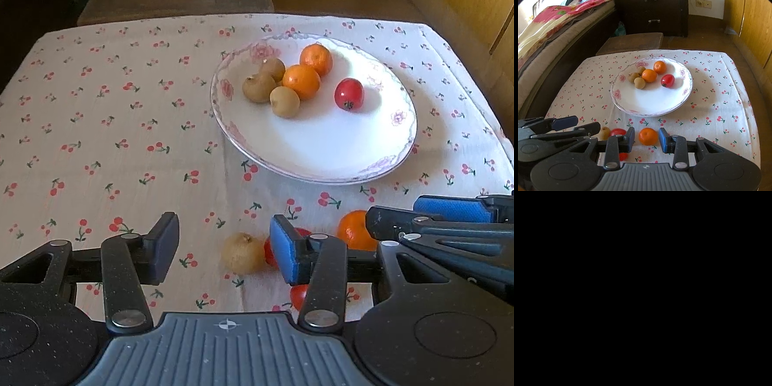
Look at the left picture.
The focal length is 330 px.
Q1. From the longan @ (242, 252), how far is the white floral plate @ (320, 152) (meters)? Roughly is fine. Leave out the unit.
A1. 0.12

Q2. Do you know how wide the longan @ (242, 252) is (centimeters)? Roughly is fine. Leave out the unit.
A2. 3

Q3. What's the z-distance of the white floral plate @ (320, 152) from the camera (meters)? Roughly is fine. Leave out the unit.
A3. 0.27

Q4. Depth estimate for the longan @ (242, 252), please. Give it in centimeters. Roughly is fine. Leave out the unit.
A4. 20

